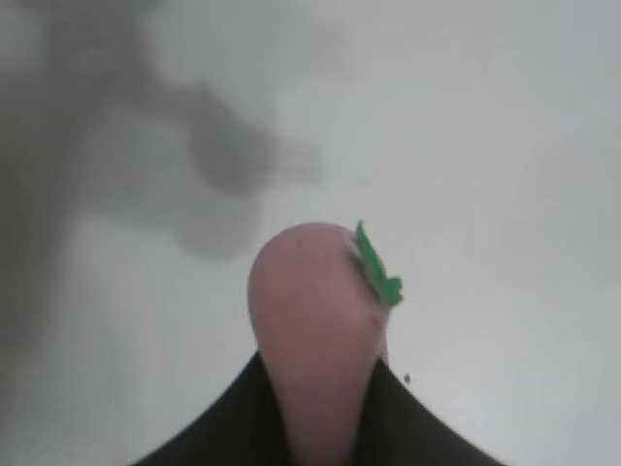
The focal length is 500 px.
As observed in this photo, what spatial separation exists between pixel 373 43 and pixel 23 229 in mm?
222

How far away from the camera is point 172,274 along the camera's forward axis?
0.914 ft

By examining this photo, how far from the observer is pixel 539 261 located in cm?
28.4

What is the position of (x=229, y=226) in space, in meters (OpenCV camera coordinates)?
(-0.048, 0.003, 0.281)

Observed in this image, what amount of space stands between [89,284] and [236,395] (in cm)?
22.4

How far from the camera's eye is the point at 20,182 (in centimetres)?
27.9

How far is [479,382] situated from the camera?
0.279 metres

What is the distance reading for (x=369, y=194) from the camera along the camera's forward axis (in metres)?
0.283

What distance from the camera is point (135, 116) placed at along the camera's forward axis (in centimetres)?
28.2

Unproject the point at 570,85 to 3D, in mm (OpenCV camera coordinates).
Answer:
(148, -79, 289)

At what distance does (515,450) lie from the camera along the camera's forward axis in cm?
27.7

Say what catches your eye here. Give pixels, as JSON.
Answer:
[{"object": "peach", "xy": [315, 331]}, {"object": "small green leaf", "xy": [377, 271]}]

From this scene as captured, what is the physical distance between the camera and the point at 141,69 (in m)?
0.284

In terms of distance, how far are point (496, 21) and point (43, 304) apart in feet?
0.988

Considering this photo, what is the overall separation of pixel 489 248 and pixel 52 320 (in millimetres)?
246
